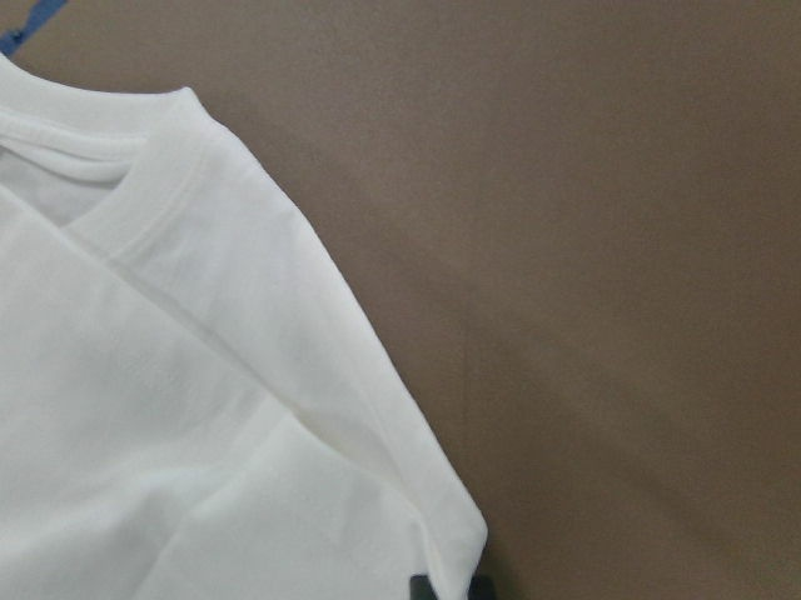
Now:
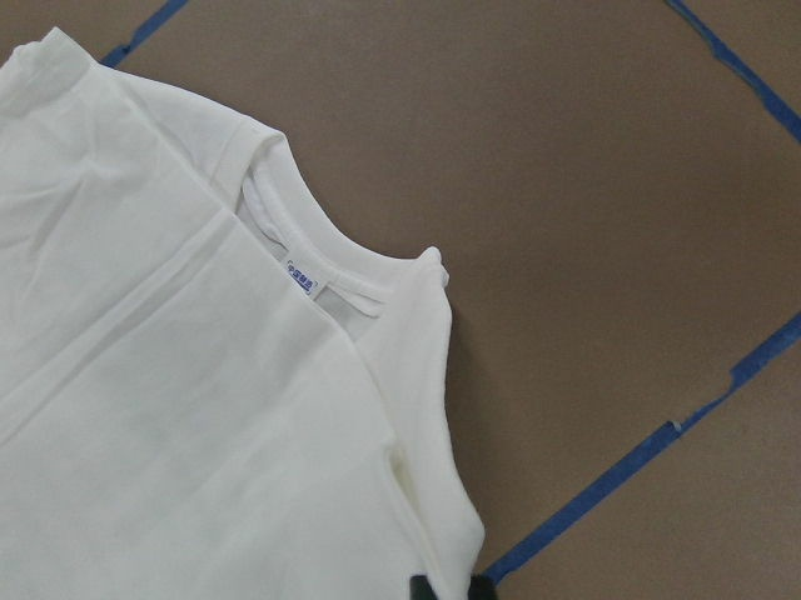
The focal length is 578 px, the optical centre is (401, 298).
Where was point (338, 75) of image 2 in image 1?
[356, 50]
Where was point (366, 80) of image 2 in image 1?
[402, 54]
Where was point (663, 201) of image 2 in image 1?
out of view
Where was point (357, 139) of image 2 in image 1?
[395, 148]
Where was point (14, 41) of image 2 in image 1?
out of view
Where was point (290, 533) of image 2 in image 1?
out of view
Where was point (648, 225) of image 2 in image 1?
out of view
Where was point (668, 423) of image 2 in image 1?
out of view
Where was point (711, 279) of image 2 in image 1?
out of view
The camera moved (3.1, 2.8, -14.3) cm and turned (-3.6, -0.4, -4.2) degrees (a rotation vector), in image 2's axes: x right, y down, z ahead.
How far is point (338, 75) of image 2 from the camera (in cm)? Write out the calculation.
In image 1: (356, 50)
Lens distortion: small
With the camera's turn undone = (356, 50) rotated by (3.6, 0.4, 4.2) degrees = (379, 3)
Disparity in y = 3 - 75 = -72 px
Pixels from centre = 3 - 298 = -295 px
Depth = (focal length * move down - pixels from centre * move ahead) / disparity = (578 * 2.8 - (-295) * (-14.3)) / (-72) = (1618.4 - 4218.5) / (-72) = -2600.1 / (-72) = 36.1 cm
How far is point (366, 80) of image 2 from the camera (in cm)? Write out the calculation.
In image 1: (402, 54)
Lens distortion: small
With the camera's turn undone = (402, 54) rotated by (3.6, 0.4, 4.2) degrees = (426, 11)
Disparity in y = 11 - 80 = -69 px
Pixels from centre = 11 - 298 = -287 px
Depth = (focal length * move down - pixels from centre * move ahead) / disparity = (578 * 2.8 - (-287) * (-14.3)) / (-69) = (1618.4 - 4104.1) / (-69) = -2485.7 / (-69) = 36.0 cm
